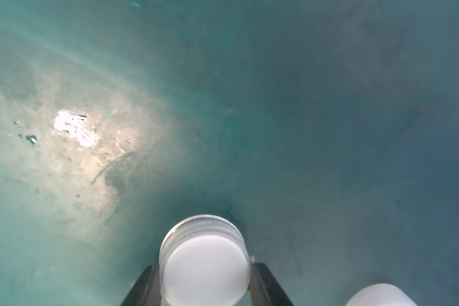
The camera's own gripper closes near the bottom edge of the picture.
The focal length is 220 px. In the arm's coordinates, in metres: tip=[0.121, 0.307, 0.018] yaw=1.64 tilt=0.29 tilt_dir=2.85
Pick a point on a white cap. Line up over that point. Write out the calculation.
White cap: pixel (203, 259)
Where the gripper would land: (200, 278)
Gap right in the image ≈ 0.001 m
Gap up in the image ≈ 0.014 m
Image right, in the arm's axes = (cos(yaw), sin(yaw)) = (cos(1.64), sin(1.64)) = (-0.069, 0.998)
Image up, in the arm's axes = (-sin(yaw), cos(yaw)) = (-0.998, -0.069)
Move = gap right × image right + gap up × image up = 0.001 × (-0.069, 0.998) + 0.014 × (-0.998, -0.069) = (-0.014, 0.000) m
New position = tip + move = (0.121, 0.307) + (-0.014, 0.000) = (0.107, 0.307) m
Distance to move = √((-0.014)² + 0.000²) = 0.014 m
Lined up to begin with (within 0.02 m)? 0.014 < 0.02, so yes
